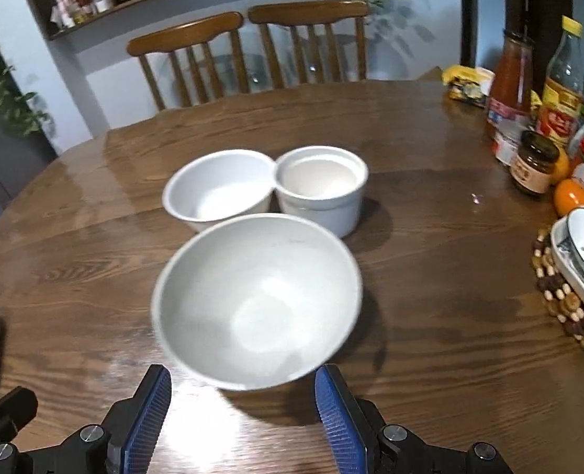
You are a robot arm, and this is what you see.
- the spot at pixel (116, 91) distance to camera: 123.2 centimeters
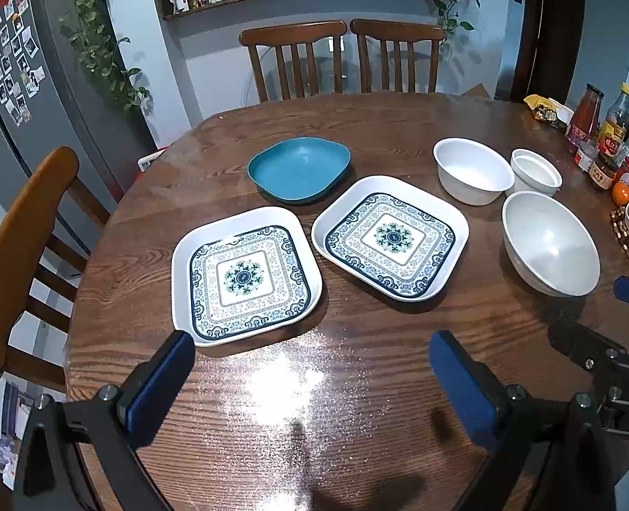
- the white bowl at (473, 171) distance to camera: 34.3 centimeters
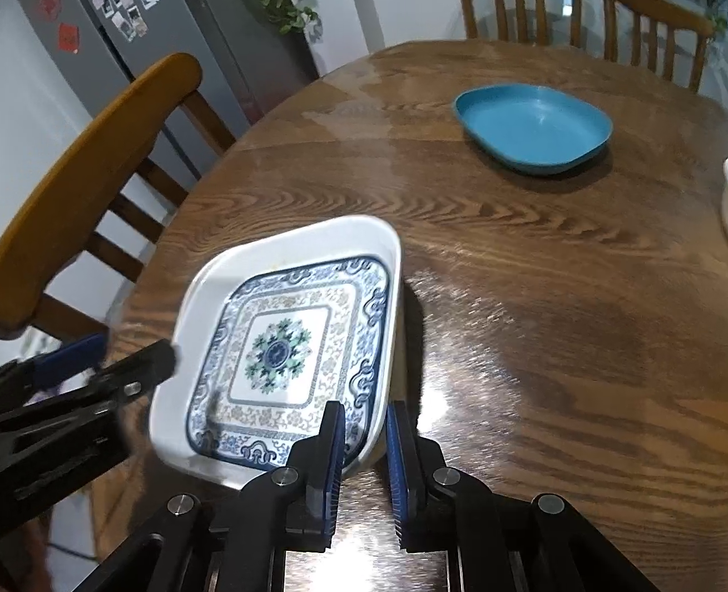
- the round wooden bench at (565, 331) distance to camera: 16.3 centimeters
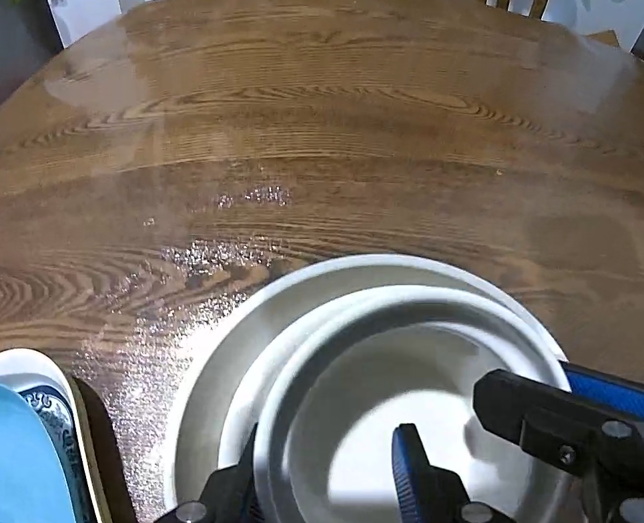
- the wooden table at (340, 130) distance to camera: 26.1 centimeters
